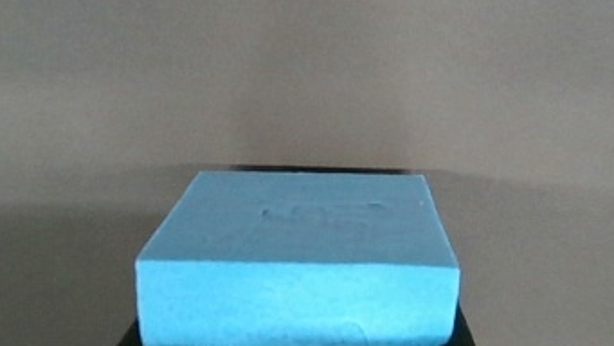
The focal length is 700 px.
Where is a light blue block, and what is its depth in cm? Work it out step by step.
Position in the image: (261, 258)
Edges: (137, 260), (454, 256)
Span in pixels = sqrt((454 - 137)^2 + (260 - 256)^2) = 317 px
Physical span: about 5.8 cm
Depth = focal length * physical span / span in pixels = 700 * 5.8 / 317 = 12.8 cm
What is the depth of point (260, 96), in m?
0.187
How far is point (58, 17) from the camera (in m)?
0.184
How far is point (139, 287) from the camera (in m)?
0.125
